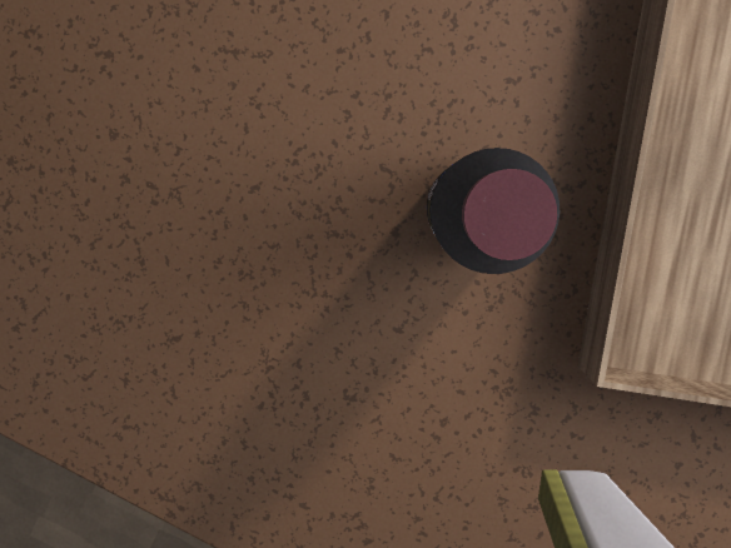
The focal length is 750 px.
The segment joining the bottle @ column 493, row 210 and the surface at column 66, row 305 has a length of 279 mm.
Of the surface at column 66, row 305 and the bottle @ column 493, row 210, the one with the larger depth is the surface at column 66, row 305.
The surface at column 699, row 492 sits 414 mm from the camera.
